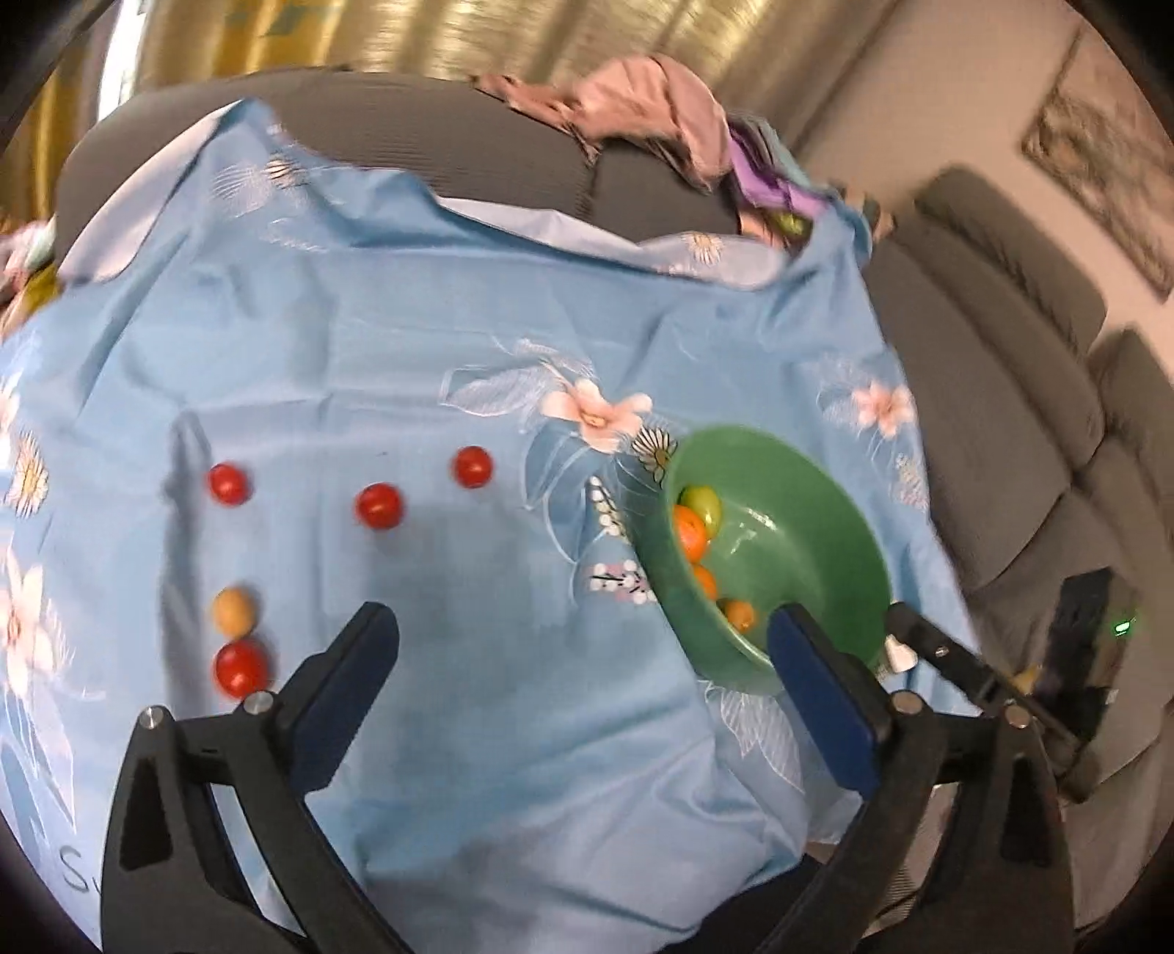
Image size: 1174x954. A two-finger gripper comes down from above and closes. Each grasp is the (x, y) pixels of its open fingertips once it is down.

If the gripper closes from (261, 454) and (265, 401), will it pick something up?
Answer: No

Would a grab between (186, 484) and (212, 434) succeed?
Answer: No

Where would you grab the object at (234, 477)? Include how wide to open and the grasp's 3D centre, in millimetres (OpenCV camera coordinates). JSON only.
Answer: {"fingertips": [[215, 516], [241, 461]], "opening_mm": 43, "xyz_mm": [-226, 5, 216]}

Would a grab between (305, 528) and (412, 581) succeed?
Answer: No

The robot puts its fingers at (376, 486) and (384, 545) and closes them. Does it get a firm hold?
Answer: Yes

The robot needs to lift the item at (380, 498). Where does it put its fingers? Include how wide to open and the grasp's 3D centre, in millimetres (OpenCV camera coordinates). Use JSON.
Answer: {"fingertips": [[331, 489], [434, 538]], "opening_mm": 76, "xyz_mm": [-130, 21, 259]}

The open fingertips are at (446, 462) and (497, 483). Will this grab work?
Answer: Yes

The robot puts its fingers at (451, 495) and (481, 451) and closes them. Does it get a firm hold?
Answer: Yes

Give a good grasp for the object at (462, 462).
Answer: [[437, 465], [505, 484]]

